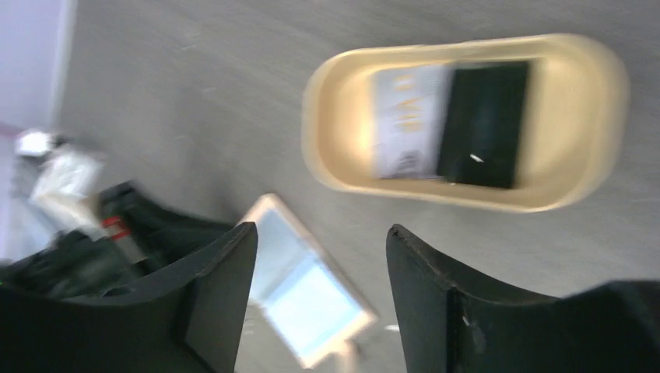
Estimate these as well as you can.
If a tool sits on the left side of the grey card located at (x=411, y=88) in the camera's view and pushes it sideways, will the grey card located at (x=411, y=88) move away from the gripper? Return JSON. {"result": "yes"}
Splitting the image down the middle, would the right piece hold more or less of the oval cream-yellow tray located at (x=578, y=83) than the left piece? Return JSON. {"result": "more"}
